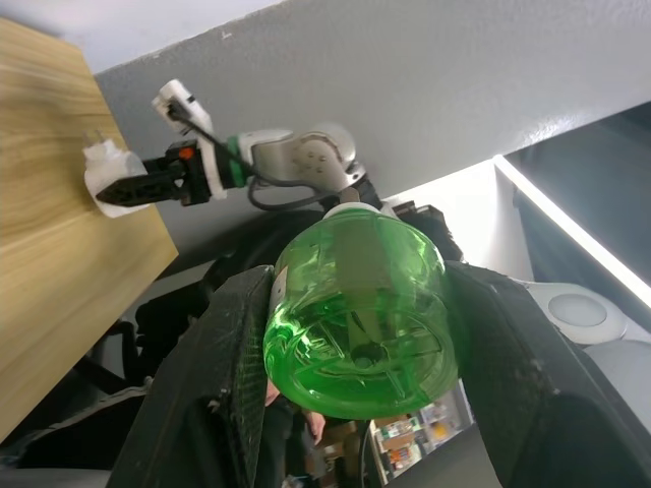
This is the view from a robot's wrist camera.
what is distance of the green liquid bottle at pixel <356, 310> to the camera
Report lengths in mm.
about 77 mm
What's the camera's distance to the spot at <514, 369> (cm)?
about 6 cm
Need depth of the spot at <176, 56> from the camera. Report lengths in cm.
about 68 cm
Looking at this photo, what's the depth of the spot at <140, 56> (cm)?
about 67 cm
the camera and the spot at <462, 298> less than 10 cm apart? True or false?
true
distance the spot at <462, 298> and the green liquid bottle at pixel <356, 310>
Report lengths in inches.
about 1 in
